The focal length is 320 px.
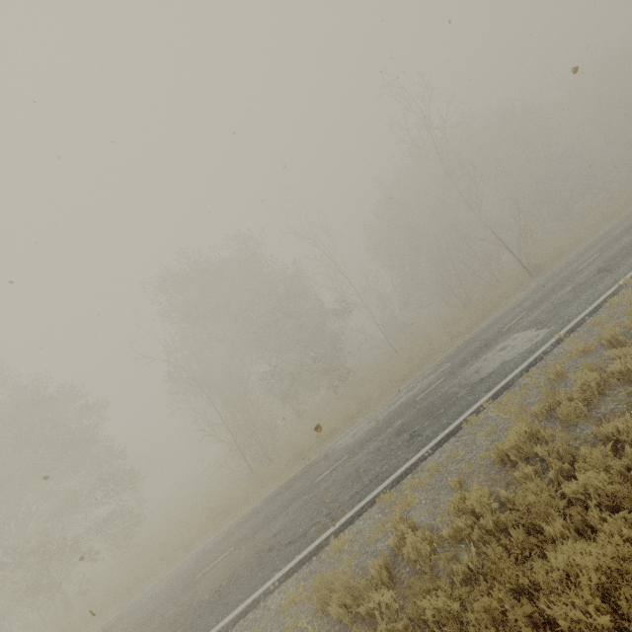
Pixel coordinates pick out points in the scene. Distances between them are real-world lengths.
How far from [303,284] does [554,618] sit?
1131 inches

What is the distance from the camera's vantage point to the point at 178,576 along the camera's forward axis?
39.6 feet

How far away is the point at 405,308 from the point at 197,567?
104 ft

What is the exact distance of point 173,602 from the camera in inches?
393

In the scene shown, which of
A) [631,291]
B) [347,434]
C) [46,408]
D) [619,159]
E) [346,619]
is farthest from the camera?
[619,159]

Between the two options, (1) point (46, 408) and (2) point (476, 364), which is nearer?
(2) point (476, 364)

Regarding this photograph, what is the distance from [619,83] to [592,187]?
24803 millimetres

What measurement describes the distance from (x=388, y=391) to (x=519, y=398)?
10415 millimetres

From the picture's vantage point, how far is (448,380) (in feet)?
40.3

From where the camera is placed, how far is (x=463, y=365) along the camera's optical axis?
41.8 feet

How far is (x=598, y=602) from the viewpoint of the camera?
315 cm

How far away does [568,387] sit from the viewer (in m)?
7.35

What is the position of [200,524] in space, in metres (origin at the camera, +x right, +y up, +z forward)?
(-6.16, -11.18, 16.92)

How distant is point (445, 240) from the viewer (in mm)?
26484

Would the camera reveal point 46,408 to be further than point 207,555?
Yes

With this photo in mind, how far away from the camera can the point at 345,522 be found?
8.02m

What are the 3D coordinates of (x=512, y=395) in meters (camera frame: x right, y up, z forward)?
(5.37, -2.18, 8.66)

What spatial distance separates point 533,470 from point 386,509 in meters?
3.52

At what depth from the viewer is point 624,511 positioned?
3996 mm

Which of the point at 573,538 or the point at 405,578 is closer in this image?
the point at 573,538

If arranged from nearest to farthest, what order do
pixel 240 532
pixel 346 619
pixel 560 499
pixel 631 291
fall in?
pixel 560 499 < pixel 346 619 < pixel 631 291 < pixel 240 532

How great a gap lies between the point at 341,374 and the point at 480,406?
17488 mm
